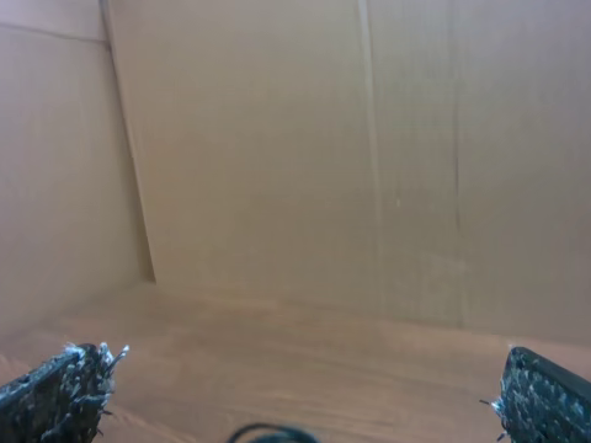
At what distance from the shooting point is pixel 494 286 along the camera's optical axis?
0.615 metres

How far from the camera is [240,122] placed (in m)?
0.829

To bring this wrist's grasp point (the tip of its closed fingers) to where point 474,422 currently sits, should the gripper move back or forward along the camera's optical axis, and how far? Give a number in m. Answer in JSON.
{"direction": "forward", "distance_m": 0.367}

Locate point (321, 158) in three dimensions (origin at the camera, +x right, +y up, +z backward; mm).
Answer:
(50, 118, -743)

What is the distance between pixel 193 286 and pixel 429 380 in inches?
25.95

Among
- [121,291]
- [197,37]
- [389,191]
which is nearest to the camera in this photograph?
[389,191]

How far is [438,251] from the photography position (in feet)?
2.149

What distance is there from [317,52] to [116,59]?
58.5 cm

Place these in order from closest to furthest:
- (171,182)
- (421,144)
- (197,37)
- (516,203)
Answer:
(516,203) < (421,144) < (197,37) < (171,182)

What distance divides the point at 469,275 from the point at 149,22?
860 millimetres

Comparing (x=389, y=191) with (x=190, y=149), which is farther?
(x=190, y=149)

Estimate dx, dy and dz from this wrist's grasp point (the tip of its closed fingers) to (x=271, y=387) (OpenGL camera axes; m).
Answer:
(-0.038, -0.210, -0.496)

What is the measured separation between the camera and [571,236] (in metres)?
0.542

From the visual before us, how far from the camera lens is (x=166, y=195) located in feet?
3.333

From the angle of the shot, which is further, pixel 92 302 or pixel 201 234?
pixel 92 302

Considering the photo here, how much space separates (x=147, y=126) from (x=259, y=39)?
0.399m

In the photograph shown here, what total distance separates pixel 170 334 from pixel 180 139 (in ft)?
1.441

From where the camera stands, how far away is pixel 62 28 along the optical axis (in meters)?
0.942

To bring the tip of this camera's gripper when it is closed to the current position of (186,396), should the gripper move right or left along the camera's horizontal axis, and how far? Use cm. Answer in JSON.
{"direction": "left", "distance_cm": 16.5}

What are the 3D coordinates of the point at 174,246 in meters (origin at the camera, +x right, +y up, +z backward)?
(-0.312, -0.065, -1.045)

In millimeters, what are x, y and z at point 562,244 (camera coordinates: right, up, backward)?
(380, -32, -551)

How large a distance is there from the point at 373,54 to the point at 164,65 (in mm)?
512

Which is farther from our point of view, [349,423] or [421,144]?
[421,144]

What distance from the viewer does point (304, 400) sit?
54.9 centimetres

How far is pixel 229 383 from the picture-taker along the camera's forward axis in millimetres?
614

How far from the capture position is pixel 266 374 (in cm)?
62.5

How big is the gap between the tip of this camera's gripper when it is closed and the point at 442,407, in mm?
483
